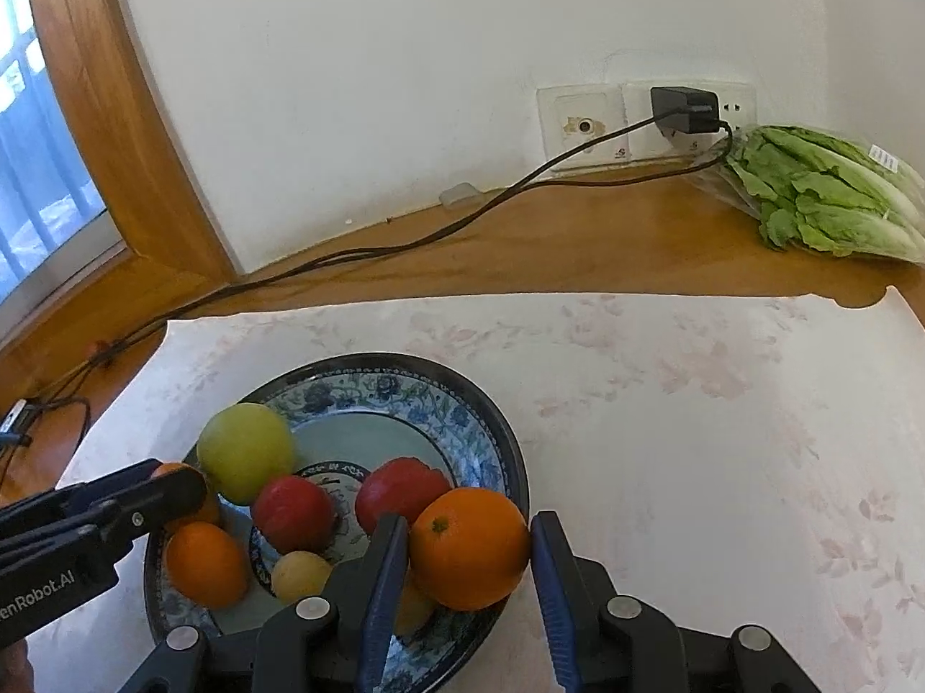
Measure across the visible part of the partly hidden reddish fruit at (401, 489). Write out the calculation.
Physical span ~ 3.1 cm
Edges: (361, 526), (427, 466)
Span in pixels = sqrt((427 - 361)**2 + (526 - 466)**2) = 89 px
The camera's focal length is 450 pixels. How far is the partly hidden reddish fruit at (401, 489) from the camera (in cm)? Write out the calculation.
Distance from the camera = focal length * physical span / span in pixels = 450 * 3.1 / 89 = 15.7 cm
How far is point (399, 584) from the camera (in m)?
0.102
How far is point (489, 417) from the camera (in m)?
0.175
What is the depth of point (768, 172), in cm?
25.7
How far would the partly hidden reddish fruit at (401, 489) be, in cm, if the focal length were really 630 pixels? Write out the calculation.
Distance from the camera = focal length * physical span / span in pixels = 630 * 3.1 / 89 = 21.9 cm
